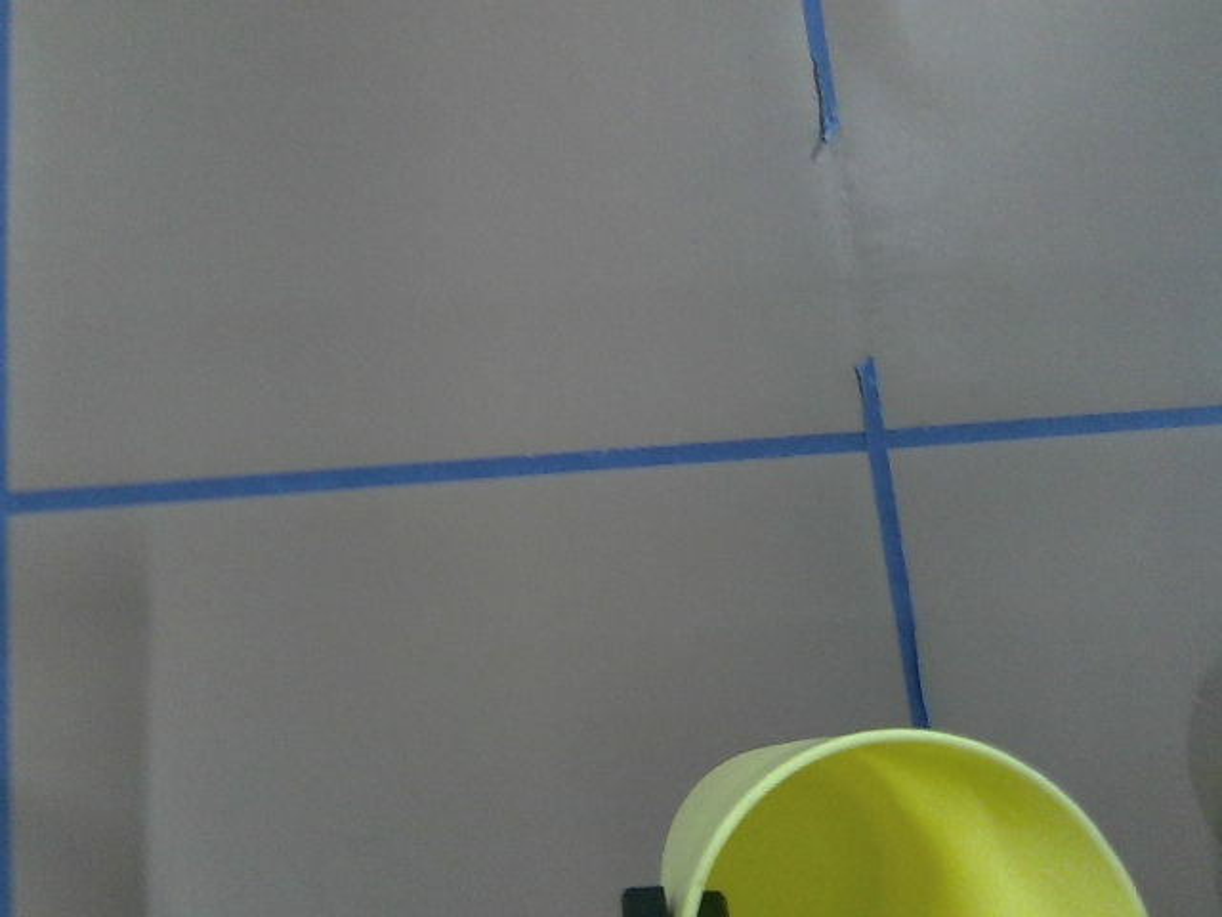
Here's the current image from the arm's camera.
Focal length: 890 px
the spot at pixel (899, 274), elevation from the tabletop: 0.0 centimetres
